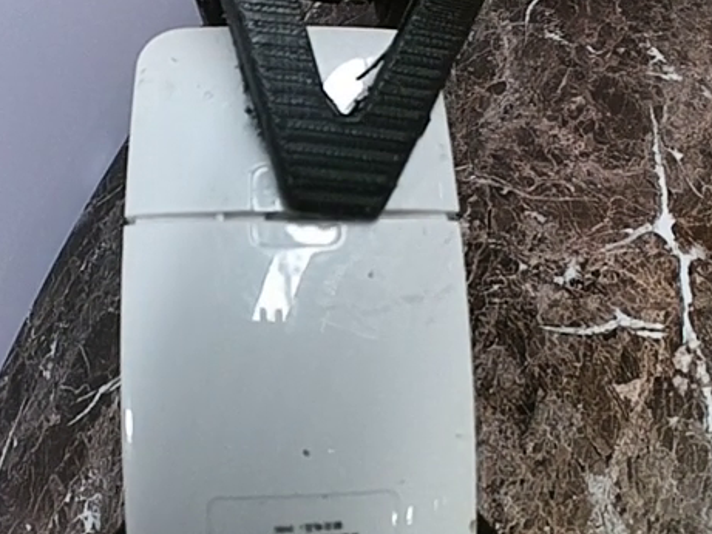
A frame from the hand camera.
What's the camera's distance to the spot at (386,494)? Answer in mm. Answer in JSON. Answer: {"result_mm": 74}
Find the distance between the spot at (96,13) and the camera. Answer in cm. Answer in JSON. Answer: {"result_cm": 58.9}
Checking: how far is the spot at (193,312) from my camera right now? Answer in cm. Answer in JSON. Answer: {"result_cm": 7.6}
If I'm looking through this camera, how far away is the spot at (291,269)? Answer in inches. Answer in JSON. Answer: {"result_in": 3.1}
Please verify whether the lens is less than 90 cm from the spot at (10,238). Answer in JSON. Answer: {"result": true}
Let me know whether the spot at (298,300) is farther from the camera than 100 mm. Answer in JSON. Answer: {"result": false}
